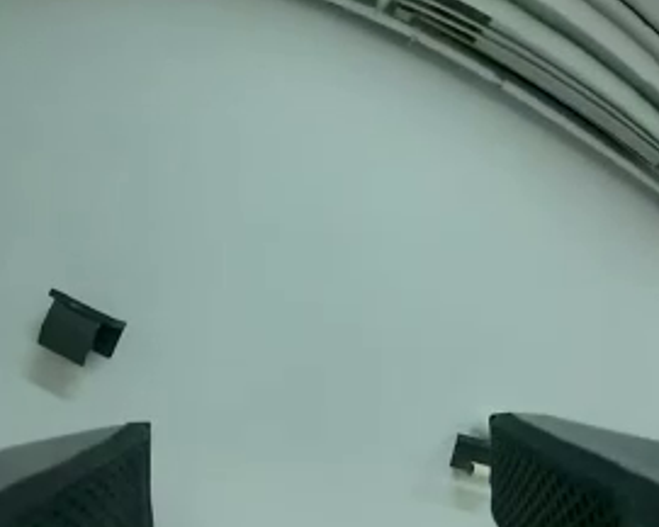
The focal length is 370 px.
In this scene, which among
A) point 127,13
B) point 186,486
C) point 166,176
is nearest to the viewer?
point 186,486

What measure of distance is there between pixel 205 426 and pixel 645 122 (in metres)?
2.119

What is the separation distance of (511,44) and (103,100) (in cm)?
162.7

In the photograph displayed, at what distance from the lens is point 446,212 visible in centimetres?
122.7

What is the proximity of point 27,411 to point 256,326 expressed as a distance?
0.636 meters

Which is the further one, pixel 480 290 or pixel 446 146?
pixel 446 146

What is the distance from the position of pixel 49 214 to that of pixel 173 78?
59.8cm

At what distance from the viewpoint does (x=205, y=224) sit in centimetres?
99.6

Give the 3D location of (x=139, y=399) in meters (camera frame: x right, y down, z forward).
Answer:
(-0.468, 0.341, 0.829)

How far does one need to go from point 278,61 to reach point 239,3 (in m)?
0.372

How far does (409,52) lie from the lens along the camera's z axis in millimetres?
1437

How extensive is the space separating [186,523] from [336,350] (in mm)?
590

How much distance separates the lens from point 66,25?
1.054 meters

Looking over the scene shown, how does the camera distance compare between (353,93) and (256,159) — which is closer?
(256,159)

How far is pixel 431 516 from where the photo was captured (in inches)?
36.43

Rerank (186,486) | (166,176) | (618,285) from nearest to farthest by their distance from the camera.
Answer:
(186,486) → (166,176) → (618,285)

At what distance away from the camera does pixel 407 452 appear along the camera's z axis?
962 millimetres

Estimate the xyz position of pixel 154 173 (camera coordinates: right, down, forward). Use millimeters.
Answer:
(-512, -261, 996)

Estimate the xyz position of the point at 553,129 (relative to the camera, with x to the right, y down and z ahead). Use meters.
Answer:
(1.086, -0.641, 1.555)

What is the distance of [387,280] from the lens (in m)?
1.094

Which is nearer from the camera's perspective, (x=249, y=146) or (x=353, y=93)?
(x=249, y=146)

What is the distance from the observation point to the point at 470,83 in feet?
4.858

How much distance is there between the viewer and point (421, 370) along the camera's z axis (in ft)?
3.418
